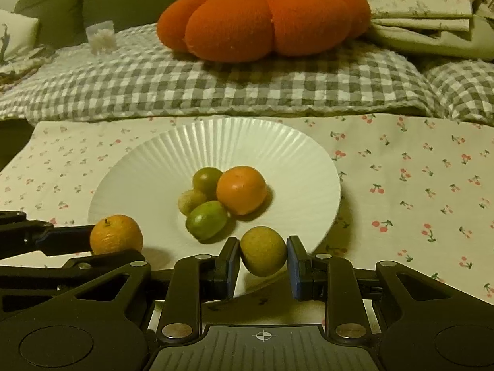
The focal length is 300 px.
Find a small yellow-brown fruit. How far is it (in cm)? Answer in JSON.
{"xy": [263, 250], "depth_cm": 12.8}
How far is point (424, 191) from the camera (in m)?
0.259
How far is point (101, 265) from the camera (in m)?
0.139
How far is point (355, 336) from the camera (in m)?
0.055
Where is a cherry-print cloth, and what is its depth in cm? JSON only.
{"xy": [423, 184], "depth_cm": 26.7}
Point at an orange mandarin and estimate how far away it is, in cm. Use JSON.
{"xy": [241, 190], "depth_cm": 23.5}
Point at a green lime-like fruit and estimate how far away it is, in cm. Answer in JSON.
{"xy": [207, 220], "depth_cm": 22.5}
